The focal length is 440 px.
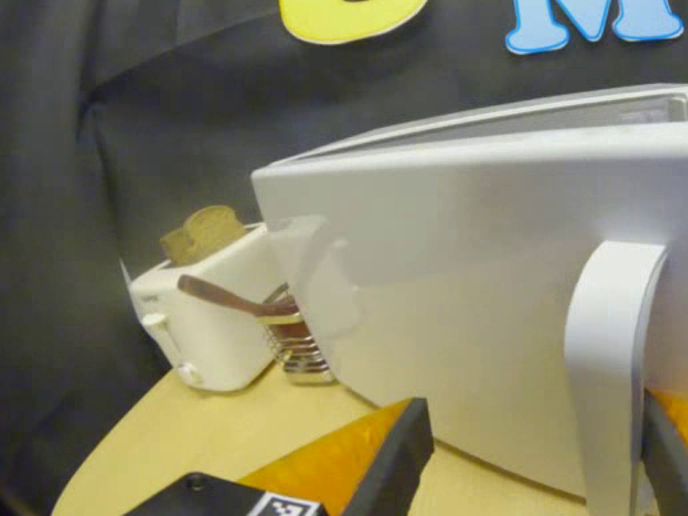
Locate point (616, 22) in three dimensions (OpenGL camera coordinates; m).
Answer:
(0.458, 0.502, -0.550)

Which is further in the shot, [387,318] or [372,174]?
[387,318]

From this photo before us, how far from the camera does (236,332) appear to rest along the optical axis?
0.530m

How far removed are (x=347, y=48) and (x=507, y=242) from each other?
71.2 centimetres

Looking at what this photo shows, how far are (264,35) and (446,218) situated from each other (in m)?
0.763

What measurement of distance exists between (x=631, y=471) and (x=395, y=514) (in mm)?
87

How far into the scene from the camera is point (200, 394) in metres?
0.559

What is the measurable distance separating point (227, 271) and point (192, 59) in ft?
1.820

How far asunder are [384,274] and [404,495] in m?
0.138

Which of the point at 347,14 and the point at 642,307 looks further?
the point at 347,14

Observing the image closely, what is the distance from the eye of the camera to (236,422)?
0.476 meters

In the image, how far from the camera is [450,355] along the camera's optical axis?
216 millimetres

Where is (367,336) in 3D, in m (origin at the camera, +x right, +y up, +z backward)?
(0.014, -0.062, -0.299)

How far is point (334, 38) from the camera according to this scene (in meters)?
0.713

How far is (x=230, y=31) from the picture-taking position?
29.42 inches

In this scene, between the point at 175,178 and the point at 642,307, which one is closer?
the point at 642,307

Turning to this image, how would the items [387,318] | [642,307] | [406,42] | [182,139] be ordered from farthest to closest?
[182,139]
[406,42]
[387,318]
[642,307]

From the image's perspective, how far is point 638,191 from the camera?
9.5 centimetres

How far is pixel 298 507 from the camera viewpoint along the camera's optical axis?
0.085 meters

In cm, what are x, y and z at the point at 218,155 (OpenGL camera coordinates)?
(-26.6, 21.4, -81.3)

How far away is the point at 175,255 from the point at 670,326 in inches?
22.33

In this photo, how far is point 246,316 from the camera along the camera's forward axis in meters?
0.546

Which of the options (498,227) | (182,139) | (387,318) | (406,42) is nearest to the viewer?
(498,227)
